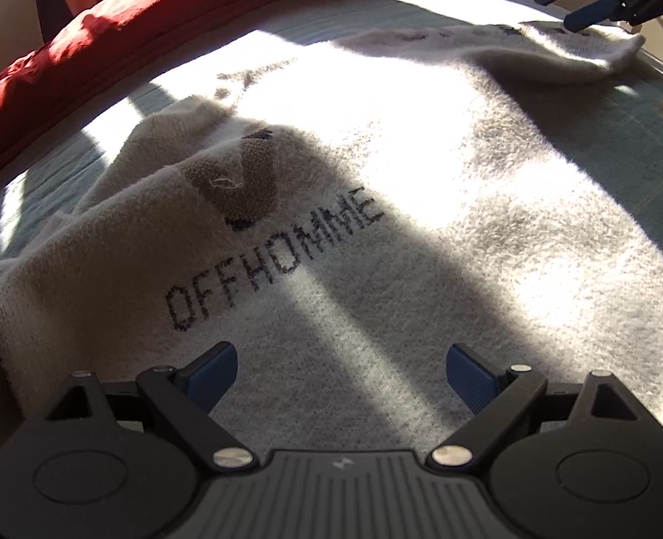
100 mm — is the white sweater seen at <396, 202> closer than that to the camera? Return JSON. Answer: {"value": false}
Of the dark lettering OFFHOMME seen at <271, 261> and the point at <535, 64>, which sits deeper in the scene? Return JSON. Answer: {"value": "point at <535, 64>"}
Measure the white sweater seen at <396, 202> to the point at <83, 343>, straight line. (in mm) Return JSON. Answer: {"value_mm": 229}
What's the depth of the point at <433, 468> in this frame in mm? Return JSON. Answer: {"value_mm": 59}
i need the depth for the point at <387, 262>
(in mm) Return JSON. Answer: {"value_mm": 216}
